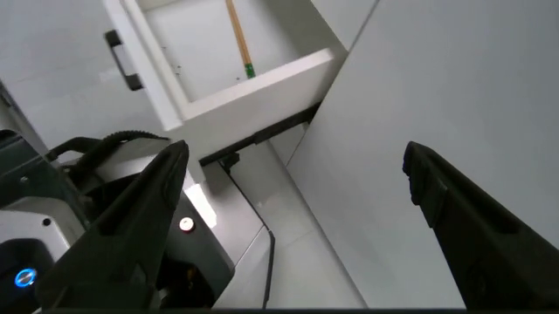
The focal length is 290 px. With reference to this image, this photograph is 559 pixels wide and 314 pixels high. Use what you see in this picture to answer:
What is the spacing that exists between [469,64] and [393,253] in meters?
0.332

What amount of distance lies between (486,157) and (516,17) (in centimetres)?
10.8

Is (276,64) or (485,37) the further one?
(276,64)

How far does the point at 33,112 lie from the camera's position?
823 millimetres

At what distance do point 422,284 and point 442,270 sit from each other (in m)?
0.076

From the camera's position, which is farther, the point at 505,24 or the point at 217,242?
the point at 217,242

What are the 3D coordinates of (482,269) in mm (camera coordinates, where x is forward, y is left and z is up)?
(77, -56, -30)

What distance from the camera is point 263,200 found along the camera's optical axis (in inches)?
30.85

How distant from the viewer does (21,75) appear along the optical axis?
2.807ft

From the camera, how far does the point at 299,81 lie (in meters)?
0.372

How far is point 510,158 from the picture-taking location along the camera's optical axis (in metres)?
0.214

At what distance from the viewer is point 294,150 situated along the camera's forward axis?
63.5 cm

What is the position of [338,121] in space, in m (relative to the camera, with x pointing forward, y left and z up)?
(0.412, -0.089, 0.053)

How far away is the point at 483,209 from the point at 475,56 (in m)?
0.168

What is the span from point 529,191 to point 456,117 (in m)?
0.076

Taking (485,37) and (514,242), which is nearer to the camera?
(514,242)

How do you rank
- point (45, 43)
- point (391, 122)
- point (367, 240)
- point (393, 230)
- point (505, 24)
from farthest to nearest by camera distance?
1. point (45, 43)
2. point (367, 240)
3. point (393, 230)
4. point (391, 122)
5. point (505, 24)

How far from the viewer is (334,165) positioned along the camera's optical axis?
0.487 meters

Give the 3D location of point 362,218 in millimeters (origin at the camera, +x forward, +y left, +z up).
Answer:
(489, -147, -104)

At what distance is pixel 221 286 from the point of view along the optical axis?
0.517 metres

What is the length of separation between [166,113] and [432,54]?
9.81 inches

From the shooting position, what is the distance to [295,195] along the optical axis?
0.784 m

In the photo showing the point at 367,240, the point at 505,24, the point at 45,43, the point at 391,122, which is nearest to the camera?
the point at 505,24
